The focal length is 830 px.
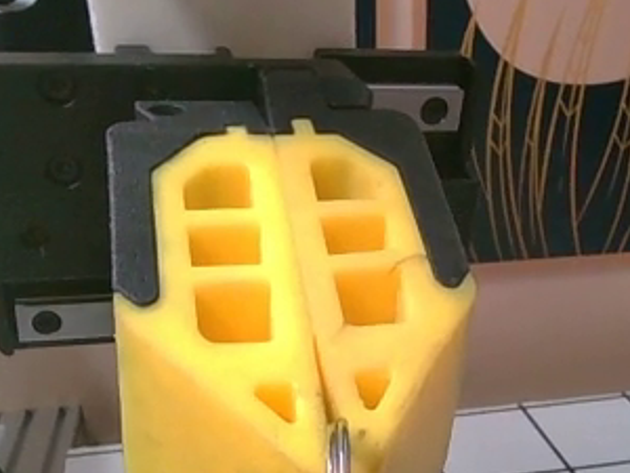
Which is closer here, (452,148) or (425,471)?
(425,471)

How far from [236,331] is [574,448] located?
62.2cm

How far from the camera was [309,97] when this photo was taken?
0.472ft

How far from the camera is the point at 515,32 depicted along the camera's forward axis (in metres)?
0.728

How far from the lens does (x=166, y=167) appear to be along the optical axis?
12.6cm

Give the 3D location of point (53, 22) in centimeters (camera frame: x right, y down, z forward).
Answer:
(-7.2, -5.9, 23.3)

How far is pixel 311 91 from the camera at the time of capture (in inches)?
5.71

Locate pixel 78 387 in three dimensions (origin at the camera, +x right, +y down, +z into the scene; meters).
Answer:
(-0.219, 0.141, 0.762)

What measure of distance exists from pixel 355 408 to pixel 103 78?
3.06 inches

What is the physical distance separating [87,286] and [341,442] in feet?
0.293

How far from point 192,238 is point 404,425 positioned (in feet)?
0.132

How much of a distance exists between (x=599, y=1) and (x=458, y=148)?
2.036 ft

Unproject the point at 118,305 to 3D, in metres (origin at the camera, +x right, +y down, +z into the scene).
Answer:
(-0.025, 0.009, 0.107)

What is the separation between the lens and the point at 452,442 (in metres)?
0.687

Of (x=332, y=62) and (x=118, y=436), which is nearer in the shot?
(x=332, y=62)

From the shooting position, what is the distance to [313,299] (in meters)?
0.112

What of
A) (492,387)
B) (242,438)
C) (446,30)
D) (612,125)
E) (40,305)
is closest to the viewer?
(242,438)

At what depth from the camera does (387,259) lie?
0.119 metres

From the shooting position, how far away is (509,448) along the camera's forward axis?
0.674m

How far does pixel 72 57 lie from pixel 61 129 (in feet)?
0.041

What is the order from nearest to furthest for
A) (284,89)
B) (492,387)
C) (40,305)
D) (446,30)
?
(284,89)
(40,305)
(446,30)
(492,387)

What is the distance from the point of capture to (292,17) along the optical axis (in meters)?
0.163

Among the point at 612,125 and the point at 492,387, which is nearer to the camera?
the point at 612,125
